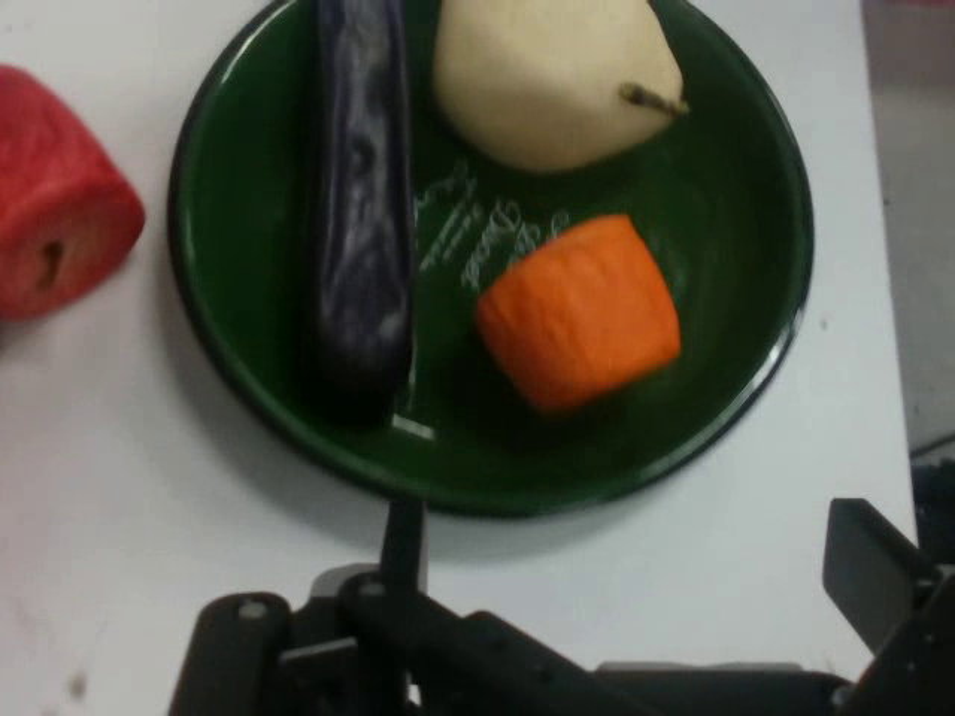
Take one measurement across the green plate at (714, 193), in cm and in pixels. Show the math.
Physical size ≈ 21.4 cm
Edges: (173, 258), (811, 258)
Size in pixels = 811 - 173 = 638 px
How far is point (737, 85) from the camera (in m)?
0.336
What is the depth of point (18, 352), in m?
0.314
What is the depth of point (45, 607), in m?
0.289
